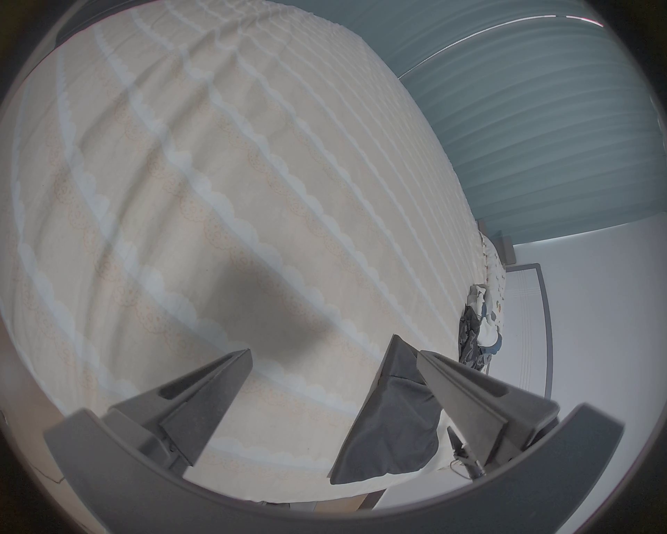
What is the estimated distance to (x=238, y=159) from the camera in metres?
0.14

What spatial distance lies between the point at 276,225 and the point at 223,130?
10.9cm

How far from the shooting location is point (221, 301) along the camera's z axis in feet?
0.39

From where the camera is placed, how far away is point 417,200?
0.38 m

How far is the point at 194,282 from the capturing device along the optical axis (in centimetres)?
10.8

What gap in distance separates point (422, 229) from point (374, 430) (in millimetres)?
372

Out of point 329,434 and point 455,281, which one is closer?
point 329,434

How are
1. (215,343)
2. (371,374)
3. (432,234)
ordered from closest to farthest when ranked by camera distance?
(215,343) < (371,374) < (432,234)

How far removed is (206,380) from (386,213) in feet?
0.95

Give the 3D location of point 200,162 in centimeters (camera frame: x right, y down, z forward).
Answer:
(-11.0, -8.7, 11.6)

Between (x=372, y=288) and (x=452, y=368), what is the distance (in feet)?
0.55

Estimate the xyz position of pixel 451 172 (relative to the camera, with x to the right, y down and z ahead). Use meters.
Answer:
(0.643, -0.512, 0.802)

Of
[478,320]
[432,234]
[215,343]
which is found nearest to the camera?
[215,343]

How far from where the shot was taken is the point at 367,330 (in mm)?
215

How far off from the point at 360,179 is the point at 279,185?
0.434 feet

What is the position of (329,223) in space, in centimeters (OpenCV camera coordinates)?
(-0.4, -4.9, 19.8)

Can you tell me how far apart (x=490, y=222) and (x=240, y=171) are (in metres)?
1.92

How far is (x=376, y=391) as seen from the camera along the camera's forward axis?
20.1 cm

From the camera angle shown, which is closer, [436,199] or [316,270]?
[316,270]

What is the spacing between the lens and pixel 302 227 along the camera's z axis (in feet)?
0.57

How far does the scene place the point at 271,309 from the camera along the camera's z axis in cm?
14.5

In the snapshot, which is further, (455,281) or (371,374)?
(455,281)

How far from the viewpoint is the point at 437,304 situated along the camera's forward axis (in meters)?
0.37
